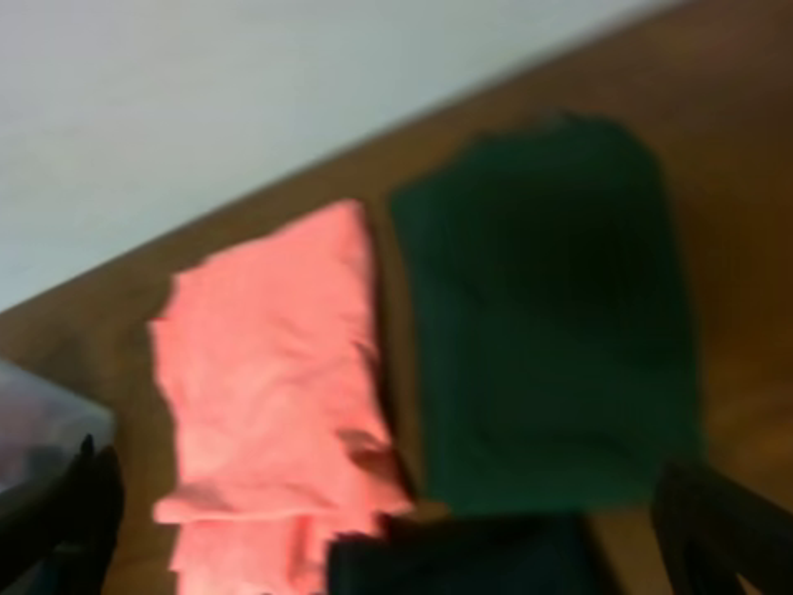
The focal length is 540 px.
approach-axis distance from the jaw tips to the green garment at (536, 233) (millimeters) = 247
